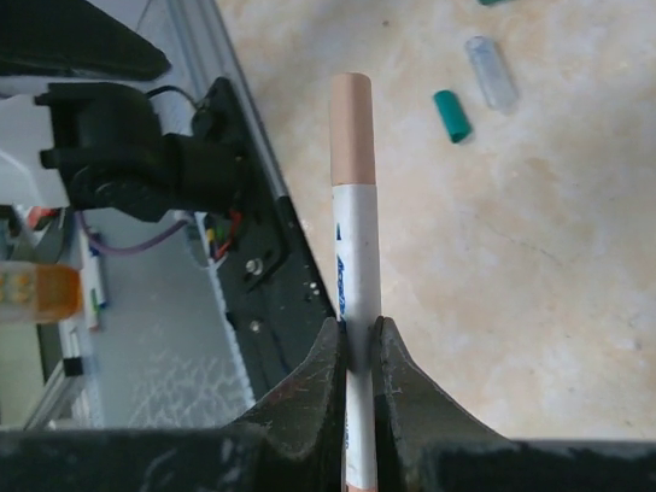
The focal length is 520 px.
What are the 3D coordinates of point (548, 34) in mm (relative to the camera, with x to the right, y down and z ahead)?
(113, -109, 259)

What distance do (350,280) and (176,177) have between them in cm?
30.6

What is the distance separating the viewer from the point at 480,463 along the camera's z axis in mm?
32

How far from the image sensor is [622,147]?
22.9cm

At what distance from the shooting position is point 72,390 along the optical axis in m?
0.782

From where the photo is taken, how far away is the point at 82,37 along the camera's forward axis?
7.10 inches

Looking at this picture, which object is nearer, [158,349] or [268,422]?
[268,422]

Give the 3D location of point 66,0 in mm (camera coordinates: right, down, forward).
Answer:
(-89, -84, 189)

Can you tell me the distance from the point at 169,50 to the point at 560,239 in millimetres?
507

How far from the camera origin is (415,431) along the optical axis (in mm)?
72

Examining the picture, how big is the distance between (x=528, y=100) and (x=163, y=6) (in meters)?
0.498

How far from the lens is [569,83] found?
24.9 cm

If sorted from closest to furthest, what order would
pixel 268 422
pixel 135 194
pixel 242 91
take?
pixel 268 422, pixel 135 194, pixel 242 91

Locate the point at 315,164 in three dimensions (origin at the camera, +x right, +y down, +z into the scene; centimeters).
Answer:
(-0.8, -6.2, 40.1)

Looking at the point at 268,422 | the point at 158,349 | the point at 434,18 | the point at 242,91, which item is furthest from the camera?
the point at 158,349

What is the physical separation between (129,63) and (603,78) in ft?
0.671

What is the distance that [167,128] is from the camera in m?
0.599

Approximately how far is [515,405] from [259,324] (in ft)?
0.761

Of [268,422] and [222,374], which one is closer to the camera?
[268,422]

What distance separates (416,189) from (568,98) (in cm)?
10.5

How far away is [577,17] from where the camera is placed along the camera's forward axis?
0.248 meters

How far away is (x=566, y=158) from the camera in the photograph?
0.249 metres

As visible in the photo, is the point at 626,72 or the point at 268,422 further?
the point at 626,72
